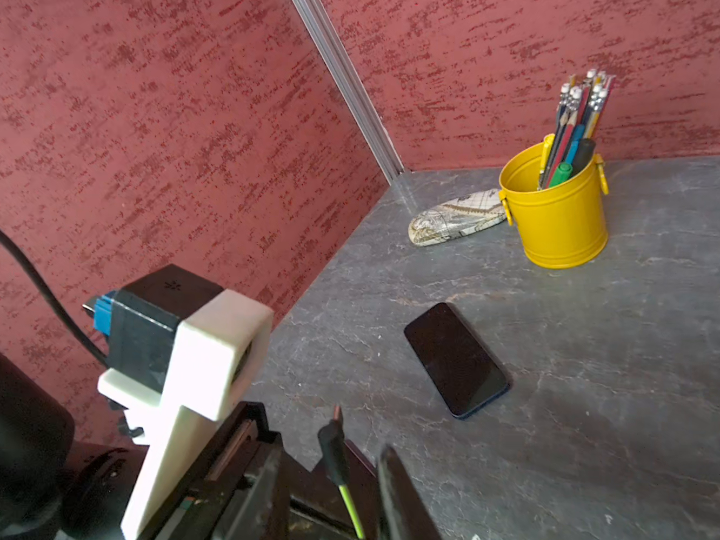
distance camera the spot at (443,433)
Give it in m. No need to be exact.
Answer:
Approximately 0.41 metres
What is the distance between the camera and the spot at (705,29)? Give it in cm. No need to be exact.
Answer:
Approximately 42 centimetres
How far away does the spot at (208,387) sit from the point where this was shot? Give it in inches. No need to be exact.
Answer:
Approximately 4 inches
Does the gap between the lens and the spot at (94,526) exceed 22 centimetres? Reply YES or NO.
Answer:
NO
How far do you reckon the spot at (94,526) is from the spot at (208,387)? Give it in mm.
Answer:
Approximately 98 millimetres
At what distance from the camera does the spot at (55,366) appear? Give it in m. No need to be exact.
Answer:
Approximately 0.52 metres
